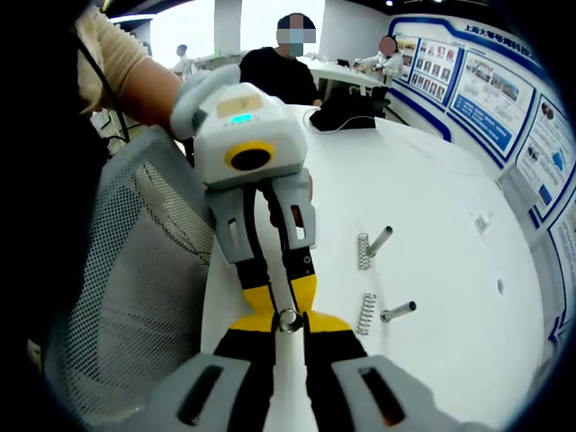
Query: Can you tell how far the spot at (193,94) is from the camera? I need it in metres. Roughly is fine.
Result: 0.08 m
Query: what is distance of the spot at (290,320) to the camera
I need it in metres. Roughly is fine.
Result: 0.12 m
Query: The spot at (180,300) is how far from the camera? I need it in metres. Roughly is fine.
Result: 0.22 m
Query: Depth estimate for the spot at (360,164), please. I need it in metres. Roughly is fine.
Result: 0.38 m
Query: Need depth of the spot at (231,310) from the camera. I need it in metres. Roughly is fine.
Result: 0.20 m
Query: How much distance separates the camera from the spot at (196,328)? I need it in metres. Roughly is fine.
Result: 0.23 m
